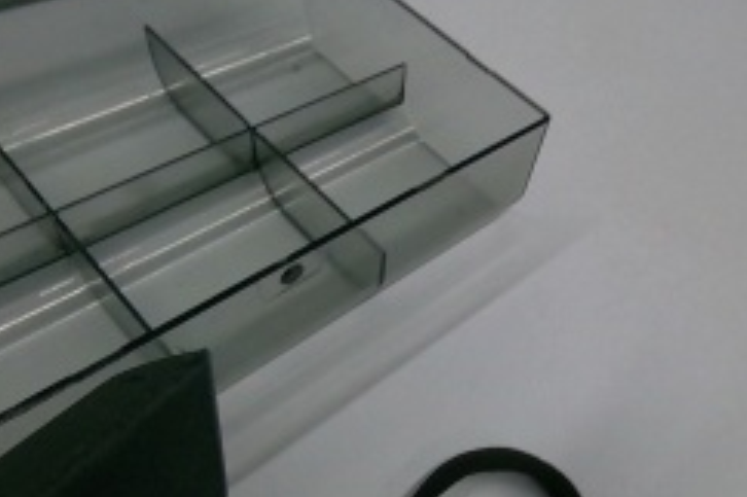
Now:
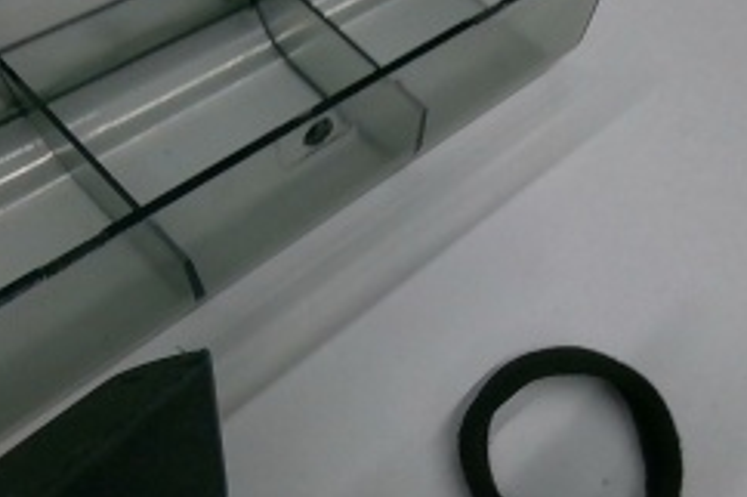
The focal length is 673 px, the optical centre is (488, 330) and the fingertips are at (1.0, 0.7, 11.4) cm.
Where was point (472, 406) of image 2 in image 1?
out of view
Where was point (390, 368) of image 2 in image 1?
[347, 464]
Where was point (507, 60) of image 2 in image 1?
[465, 208]
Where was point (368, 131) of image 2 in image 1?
[344, 266]
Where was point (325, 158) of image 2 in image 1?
[300, 293]
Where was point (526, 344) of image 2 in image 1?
[464, 443]
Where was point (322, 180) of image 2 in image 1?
[300, 308]
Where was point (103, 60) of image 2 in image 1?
[134, 212]
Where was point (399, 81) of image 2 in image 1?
[365, 231]
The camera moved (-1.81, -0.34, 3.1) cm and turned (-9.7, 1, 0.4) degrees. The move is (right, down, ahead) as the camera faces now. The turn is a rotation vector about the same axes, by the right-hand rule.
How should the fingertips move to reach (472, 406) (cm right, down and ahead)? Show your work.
Same point in image 1: out of view, so can't triangulate
Depth ~ 14.6 cm
Right of the camera = (x - centre x) * depth / focal length = (472 - 488) * 14.6 / 673 = -0.3 cm
Down from the camera = (y - centre y) * depth / focal length = (406 - 330) * 14.6 / 673 = 1.6 cm
From the fingertips = (right, down, depth) - fingertips = (-0.3, 1.6, 14.6) - (1.0, 0.7, 11.4) = (-1.3, 0.9, 3.2) cm
Would the fingertips close on that exact spot? no
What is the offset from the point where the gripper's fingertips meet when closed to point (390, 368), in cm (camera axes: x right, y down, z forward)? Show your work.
Same point in image 1: (347, 464)
Lens distortion: small
Corrected for the turn = (347, 464) rotated by (9.7, -1, -0.4) degrees = (338, 350)
Parallax in x = 338 - 390 = -52 px
Pixels from centre = 338 - 488 = -150 px
Depth = (focal length * move right - pixels from centre * move ahead) / parallax = (673 * (-1.81) - (-150) * 3.1) / (-52) = (-1218.13 - (-465)) / (-52) = -753.13 / (-52) = 14.5 cm
Right of the camera = (x - centre x) * depth / focal length = (390 - 488) * 14.5 / 673 = -2.1 cm
Down from the camera = (y - centre y) * depth / focal length = (368 - 330) * 14.5 / 673 = 0.8 cm
From the fingertips = (right, down, depth) - fingertips = (-2.1, 0.8, 14.5) - (1.0, 0.7, 11.4) = (-3.1, 0.1, 3.1) cm
Would the fingertips close on that exact spot? no
